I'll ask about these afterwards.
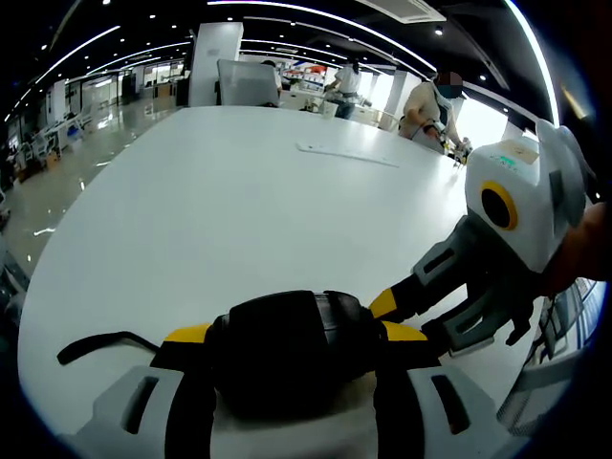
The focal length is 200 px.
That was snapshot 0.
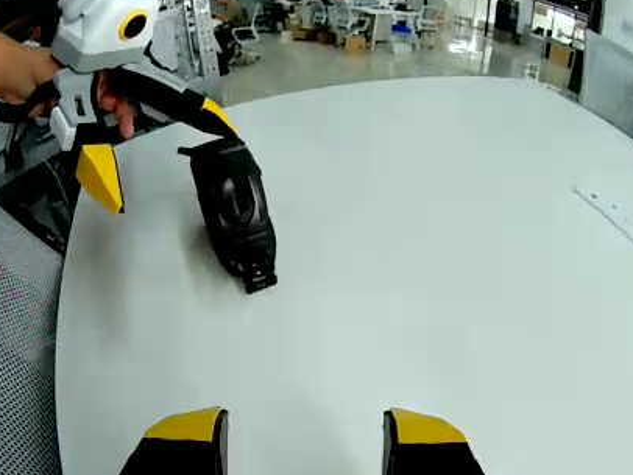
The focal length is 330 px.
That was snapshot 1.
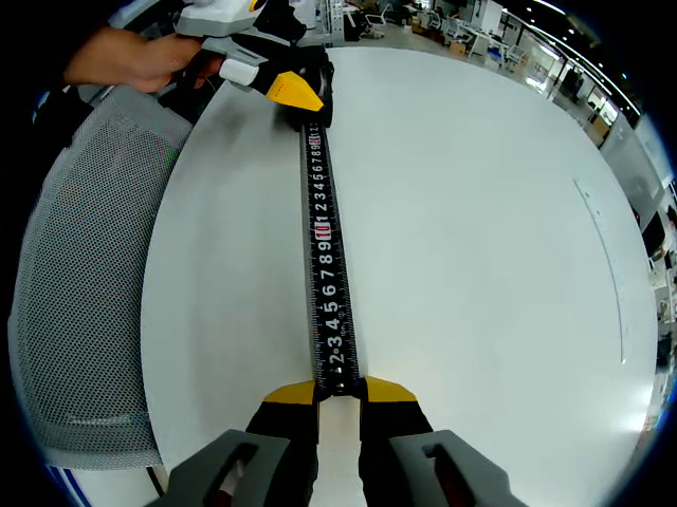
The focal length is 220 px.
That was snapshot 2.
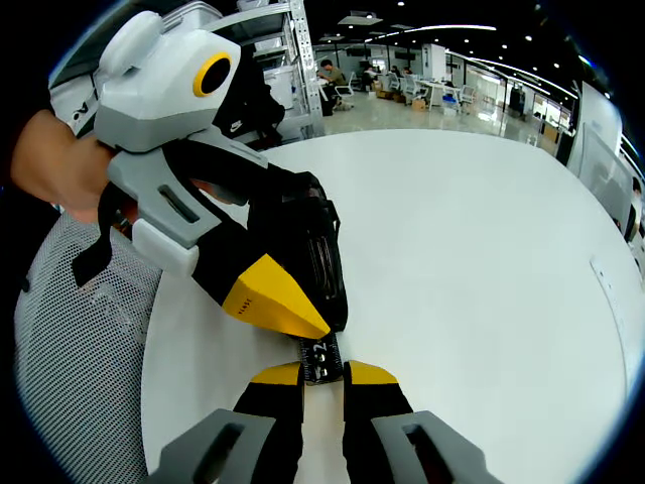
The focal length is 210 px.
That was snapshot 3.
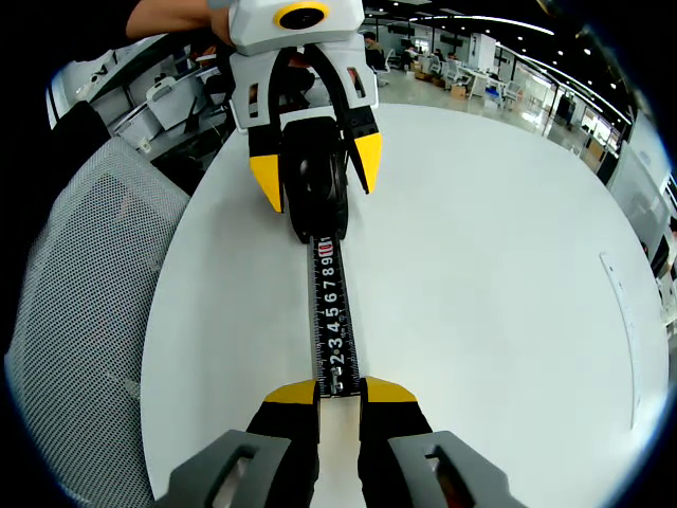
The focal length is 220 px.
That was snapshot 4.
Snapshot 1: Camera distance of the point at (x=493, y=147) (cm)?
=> 37.8
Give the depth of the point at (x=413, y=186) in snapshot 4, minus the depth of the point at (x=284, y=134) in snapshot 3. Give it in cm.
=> -76.5
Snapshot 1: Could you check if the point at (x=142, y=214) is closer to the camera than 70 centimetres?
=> yes
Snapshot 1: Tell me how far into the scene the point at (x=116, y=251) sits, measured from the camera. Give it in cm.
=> 26.4
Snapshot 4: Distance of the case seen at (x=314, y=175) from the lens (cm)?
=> 14.3
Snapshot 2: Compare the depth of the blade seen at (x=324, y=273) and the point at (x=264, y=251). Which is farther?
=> point at (x=264, y=251)
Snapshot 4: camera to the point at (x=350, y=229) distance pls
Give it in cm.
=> 18.4
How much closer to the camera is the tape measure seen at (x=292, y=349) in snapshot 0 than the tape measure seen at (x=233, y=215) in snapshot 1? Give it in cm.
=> 15.5
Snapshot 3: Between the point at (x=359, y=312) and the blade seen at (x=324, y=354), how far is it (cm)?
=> 4.8
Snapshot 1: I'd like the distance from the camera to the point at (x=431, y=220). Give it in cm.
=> 27.4
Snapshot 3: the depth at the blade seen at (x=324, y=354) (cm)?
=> 11.0
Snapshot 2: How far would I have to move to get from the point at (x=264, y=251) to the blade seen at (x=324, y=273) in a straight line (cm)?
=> 5.4
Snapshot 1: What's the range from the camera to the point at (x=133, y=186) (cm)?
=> 35.7
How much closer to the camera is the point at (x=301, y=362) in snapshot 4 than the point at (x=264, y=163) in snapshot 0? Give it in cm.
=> 22.2
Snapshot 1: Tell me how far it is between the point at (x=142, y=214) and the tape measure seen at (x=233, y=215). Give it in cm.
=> 14.4
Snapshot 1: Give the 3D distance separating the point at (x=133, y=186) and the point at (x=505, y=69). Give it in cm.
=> 418.4
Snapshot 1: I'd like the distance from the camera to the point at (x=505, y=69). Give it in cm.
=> 309.4
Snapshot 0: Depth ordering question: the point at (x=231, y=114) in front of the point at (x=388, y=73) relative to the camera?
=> yes
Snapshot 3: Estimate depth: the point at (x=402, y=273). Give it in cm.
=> 16.1
